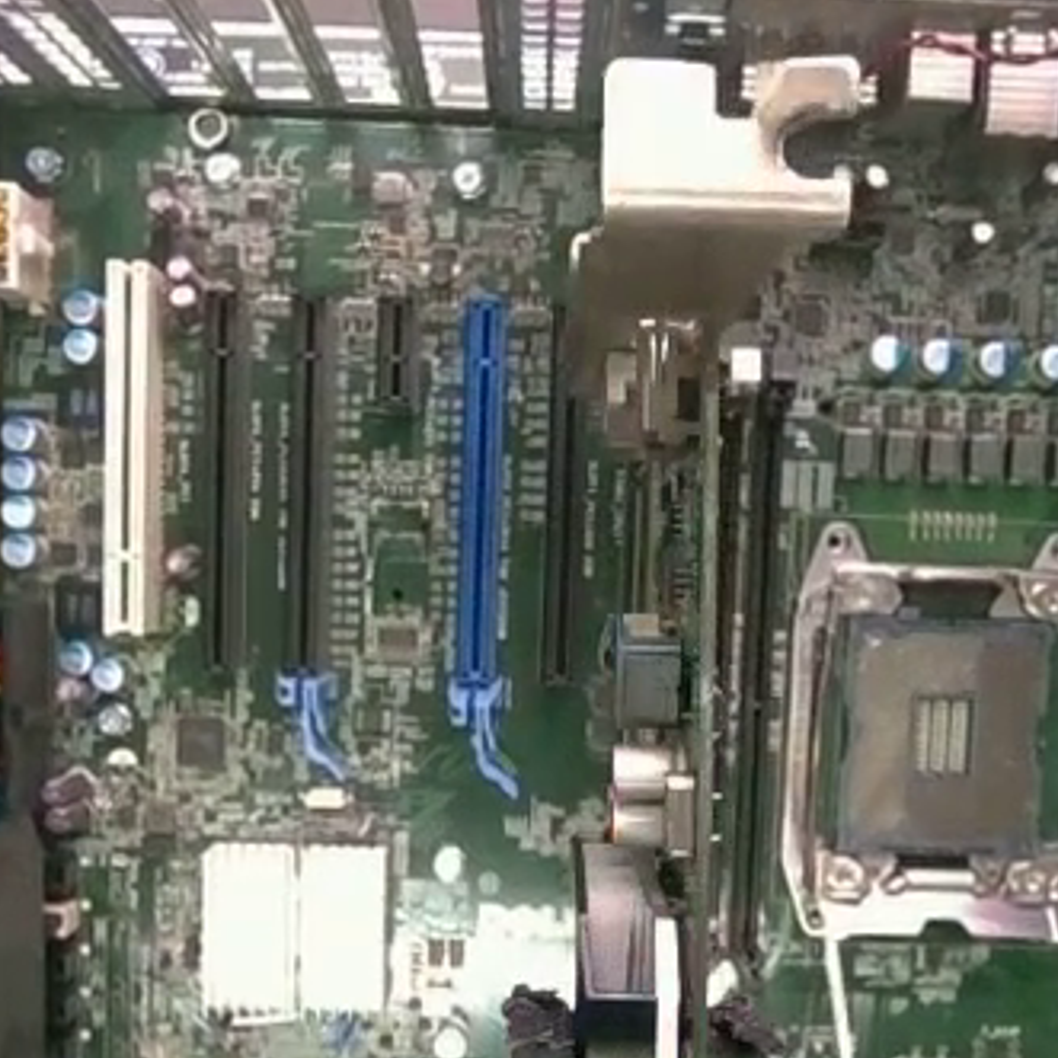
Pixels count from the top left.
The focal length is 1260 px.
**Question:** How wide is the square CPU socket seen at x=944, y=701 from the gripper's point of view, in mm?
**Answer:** 50 mm

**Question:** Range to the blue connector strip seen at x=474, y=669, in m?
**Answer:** 0.300 m

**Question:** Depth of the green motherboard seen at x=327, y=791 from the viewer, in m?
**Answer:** 0.309 m

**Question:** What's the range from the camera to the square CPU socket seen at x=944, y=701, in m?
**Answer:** 0.312 m

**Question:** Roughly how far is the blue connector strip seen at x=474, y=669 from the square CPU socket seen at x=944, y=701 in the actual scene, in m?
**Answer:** 0.116 m

